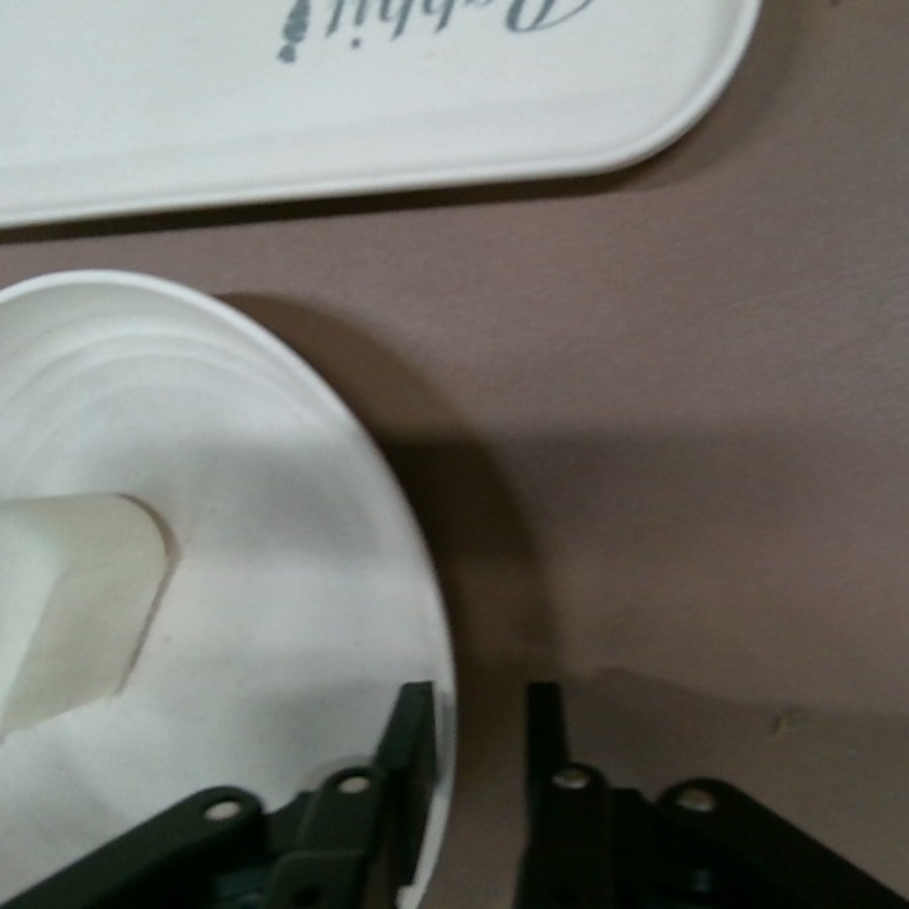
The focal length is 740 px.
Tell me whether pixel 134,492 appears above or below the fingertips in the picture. above
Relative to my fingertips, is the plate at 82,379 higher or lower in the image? higher
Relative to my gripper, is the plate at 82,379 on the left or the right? left
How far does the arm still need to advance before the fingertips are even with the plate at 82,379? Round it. 0.05 meters
